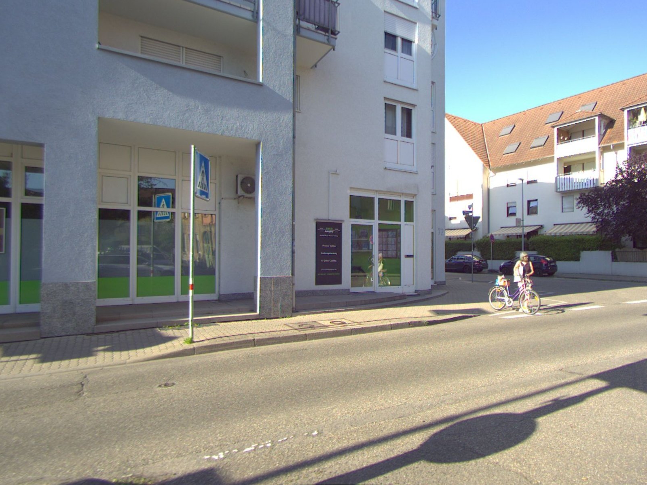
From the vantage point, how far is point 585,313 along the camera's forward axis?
36.8 ft

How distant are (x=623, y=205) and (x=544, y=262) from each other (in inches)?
223

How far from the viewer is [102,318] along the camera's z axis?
9285 mm

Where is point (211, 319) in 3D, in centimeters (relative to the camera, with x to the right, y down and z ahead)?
(-277, 184, 999)

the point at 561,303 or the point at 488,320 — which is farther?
the point at 561,303

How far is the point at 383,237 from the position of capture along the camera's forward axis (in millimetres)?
14268

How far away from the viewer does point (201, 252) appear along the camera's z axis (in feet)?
34.3

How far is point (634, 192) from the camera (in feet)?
80.0

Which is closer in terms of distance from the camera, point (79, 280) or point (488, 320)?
point (79, 280)

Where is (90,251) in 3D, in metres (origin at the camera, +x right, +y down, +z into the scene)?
(-4.32, 0.16, 7.57)

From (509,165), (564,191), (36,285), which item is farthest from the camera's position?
(509,165)

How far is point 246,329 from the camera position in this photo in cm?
904

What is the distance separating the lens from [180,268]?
33.5 feet

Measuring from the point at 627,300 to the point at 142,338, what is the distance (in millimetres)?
15267

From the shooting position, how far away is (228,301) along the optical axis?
1048cm

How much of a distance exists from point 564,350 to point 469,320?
3692mm

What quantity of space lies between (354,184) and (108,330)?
7614 mm

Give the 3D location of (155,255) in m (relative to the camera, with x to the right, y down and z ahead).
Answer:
(-4.09, 0.31, 9.85)

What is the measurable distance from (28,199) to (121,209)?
109 inches

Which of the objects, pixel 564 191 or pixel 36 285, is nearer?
pixel 36 285

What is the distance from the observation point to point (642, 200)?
24.4 metres

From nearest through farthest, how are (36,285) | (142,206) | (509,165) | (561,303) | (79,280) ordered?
(79,280) → (36,285) → (142,206) → (561,303) → (509,165)

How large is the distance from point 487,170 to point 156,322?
36.0 meters
